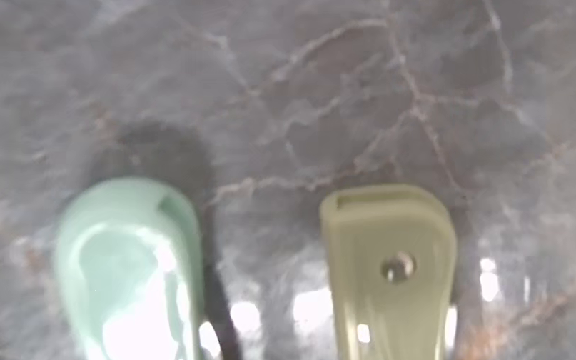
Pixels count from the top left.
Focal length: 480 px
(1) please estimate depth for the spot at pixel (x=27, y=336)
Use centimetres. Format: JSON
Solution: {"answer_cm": 10.0}
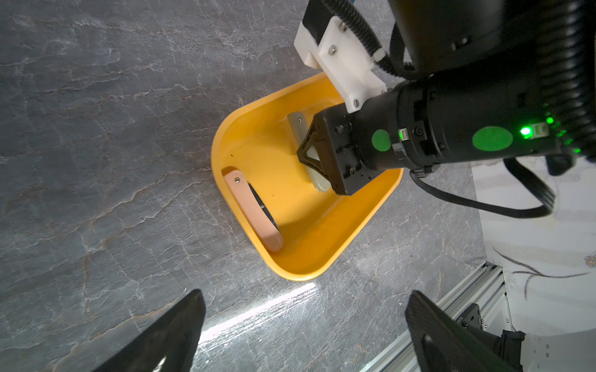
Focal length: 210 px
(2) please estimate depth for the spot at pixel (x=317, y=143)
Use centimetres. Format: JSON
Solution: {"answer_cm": 17.1}
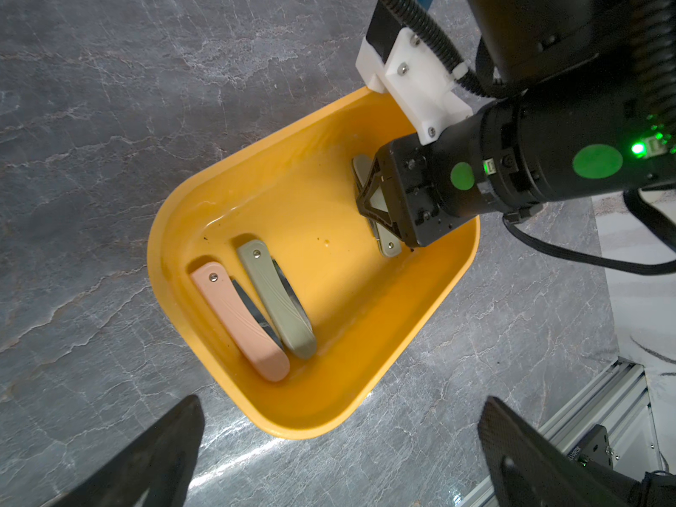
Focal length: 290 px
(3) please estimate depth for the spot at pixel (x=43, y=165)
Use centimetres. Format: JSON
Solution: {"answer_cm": 17.1}
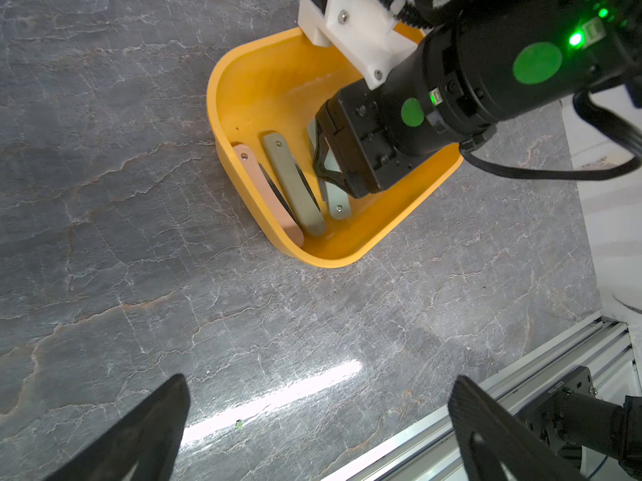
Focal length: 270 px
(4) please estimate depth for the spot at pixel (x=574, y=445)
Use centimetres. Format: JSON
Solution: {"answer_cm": 38.6}
